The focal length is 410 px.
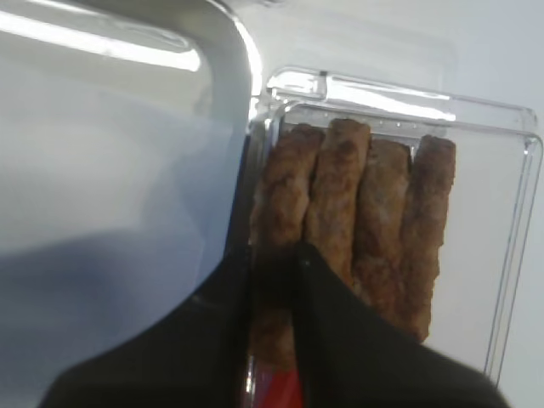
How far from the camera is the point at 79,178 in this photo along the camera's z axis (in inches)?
6.14

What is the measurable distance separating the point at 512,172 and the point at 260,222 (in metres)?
0.209

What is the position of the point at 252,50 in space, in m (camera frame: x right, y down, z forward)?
(-0.009, -0.054, 0.159)

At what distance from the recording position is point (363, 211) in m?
0.138

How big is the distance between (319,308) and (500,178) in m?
0.223

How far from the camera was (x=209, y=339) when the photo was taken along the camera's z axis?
68 millimetres

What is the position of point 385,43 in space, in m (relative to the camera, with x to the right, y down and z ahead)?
(0.055, -0.073, 0.207)

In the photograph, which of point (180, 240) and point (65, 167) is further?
point (180, 240)

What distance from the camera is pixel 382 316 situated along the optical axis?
0.141 m

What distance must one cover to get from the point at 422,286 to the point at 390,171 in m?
0.044

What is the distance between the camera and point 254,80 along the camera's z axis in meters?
0.164

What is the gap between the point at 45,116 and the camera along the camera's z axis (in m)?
0.149

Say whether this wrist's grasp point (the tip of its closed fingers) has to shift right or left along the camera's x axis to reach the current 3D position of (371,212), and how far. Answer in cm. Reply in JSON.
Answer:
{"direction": "right", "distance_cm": 3.3}

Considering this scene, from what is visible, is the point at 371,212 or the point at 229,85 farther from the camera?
the point at 229,85

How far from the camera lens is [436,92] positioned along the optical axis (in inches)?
8.91

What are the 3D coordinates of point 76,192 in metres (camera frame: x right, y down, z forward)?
(-0.074, 0.001, 0.156)

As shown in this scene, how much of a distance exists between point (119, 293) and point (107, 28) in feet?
0.334

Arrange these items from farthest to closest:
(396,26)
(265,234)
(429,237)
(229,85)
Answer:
1. (396,26)
2. (229,85)
3. (429,237)
4. (265,234)

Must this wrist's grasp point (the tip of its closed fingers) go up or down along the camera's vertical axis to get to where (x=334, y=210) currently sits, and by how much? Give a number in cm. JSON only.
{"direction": "up", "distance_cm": 2.7}

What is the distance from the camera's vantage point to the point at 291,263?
0.118m

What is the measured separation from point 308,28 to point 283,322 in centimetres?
13.1

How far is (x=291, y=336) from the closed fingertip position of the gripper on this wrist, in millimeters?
11

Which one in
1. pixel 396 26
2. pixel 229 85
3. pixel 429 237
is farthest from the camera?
pixel 396 26

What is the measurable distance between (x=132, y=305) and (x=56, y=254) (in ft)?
0.118

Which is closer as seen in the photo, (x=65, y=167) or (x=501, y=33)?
(x=65, y=167)

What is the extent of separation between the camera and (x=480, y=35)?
234 millimetres

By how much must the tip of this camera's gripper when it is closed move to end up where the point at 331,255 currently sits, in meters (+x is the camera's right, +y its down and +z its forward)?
(0.018, -0.013, 0.007)
